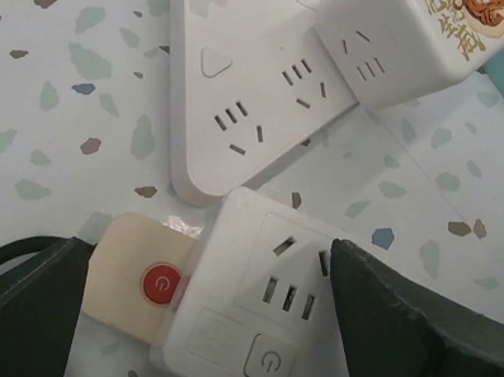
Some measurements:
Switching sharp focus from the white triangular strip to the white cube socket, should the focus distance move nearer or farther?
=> Nearer.
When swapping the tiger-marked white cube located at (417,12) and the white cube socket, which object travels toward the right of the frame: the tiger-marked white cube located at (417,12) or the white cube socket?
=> The white cube socket.
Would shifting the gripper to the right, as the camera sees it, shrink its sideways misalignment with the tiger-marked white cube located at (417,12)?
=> Yes.
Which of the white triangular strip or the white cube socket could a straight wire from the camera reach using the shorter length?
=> The white cube socket.
